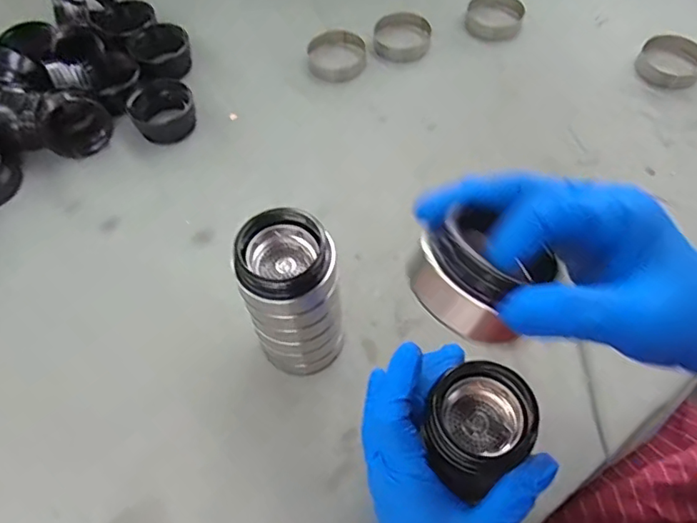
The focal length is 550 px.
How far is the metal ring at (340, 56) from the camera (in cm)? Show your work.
Opposite edges: (307, 55), (366, 55)
Actual size ~ 6.7 cm
Size in pixels = 366 - 307 = 59 px
Distance from the camera = focal length * actual size / size in pixels = 550 * 6.7 / 59 = 62.5 cm
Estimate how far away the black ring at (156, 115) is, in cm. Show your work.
Opposite edges: (126, 111), (196, 111)
Actual size ~ 7.0 cm
Size in pixels = 196 - 126 = 70 px
Distance from the camera = focal length * actual size / size in pixels = 550 * 7.0 / 70 = 55.0 cm
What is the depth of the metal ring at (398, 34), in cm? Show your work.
Opposite edges: (373, 36), (431, 36)
Actual size ~ 6.6 cm
Size in pixels = 431 - 373 = 58 px
Distance from the camera = focal length * actual size / size in pixels = 550 * 6.6 / 58 = 62.6 cm
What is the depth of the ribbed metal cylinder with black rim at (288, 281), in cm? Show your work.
Opposite edges: (280, 207), (295, 375)
Actual size ~ 11.9 cm
Size in pixels = sqrt((295 - 280)**2 + (375 - 207)**2) = 169 px
Distance from the camera = focal length * actual size / size in pixels = 550 * 11.9 / 169 = 38.7 cm
